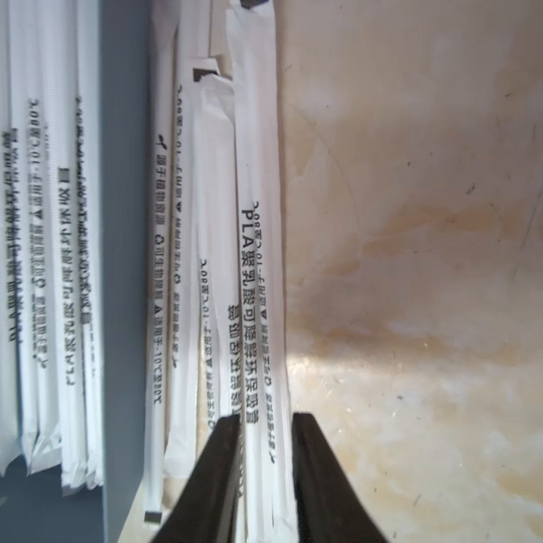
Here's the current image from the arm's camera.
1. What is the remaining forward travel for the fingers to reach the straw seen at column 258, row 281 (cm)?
It's 6 centimetres.
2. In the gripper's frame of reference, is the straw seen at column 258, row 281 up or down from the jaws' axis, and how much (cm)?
A correction of 2 centimetres up.
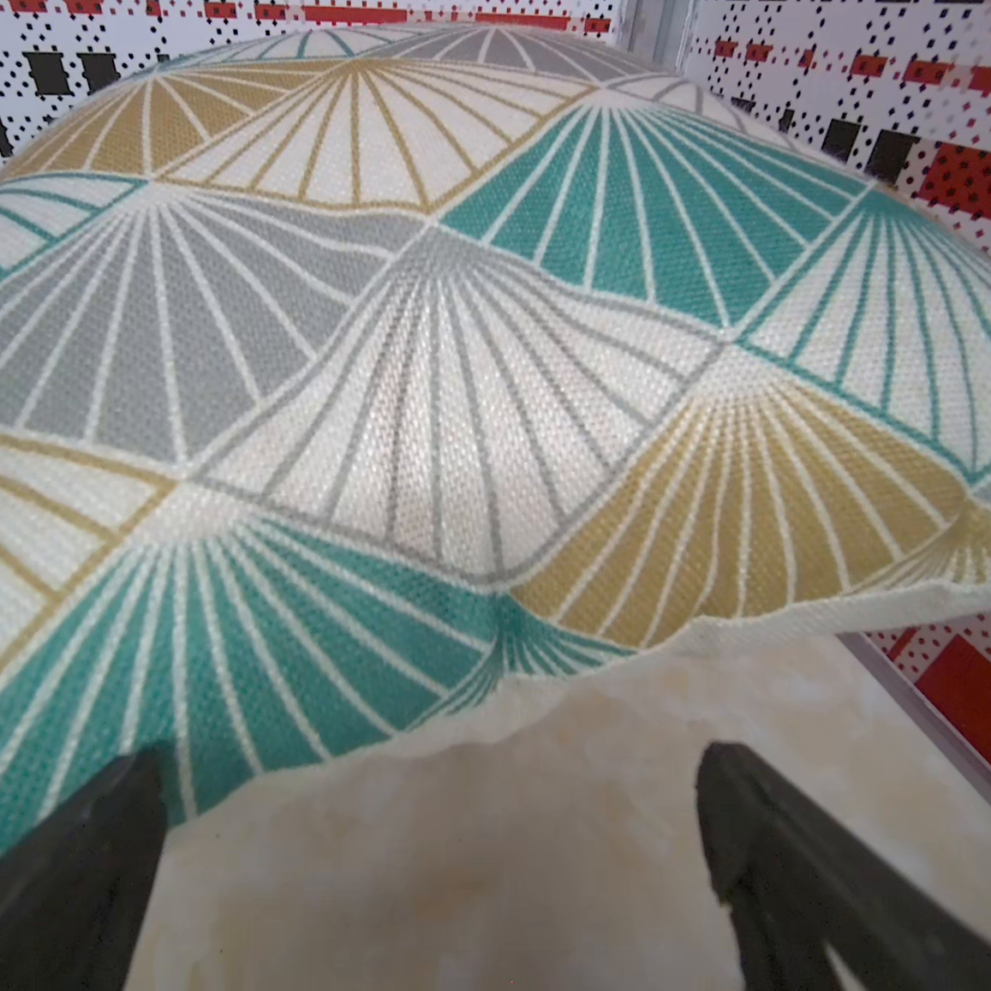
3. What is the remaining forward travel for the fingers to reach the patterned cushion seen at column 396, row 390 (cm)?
It's 5 centimetres.
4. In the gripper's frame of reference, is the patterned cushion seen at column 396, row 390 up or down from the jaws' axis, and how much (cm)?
A correction of 5 centimetres up.
